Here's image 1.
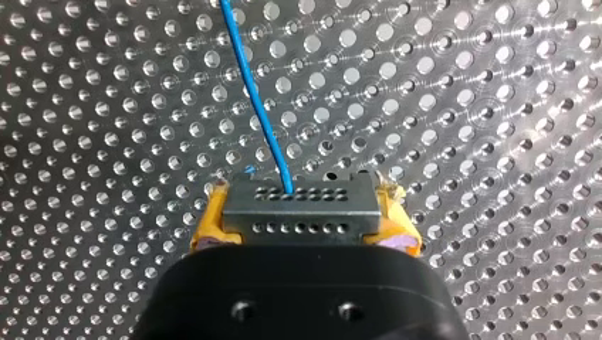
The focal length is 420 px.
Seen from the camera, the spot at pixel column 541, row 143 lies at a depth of 234 mm.
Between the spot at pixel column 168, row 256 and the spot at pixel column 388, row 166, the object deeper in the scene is the spot at pixel column 168, row 256.
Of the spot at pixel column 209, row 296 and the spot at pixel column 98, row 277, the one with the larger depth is the spot at pixel column 98, row 277.
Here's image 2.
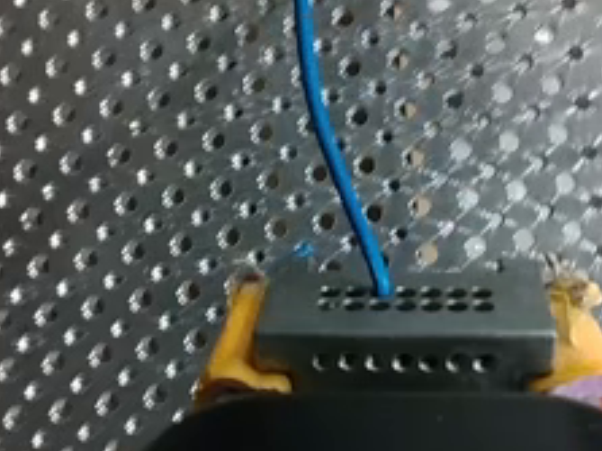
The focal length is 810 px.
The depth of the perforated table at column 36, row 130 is 356 mm.
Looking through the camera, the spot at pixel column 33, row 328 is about 353 mm away.
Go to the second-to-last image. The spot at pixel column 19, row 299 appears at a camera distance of 344 mm.
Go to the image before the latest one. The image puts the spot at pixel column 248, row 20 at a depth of 239 mm.
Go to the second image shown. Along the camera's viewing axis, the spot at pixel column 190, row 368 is 341 mm out.
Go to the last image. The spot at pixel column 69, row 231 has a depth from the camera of 352 mm.
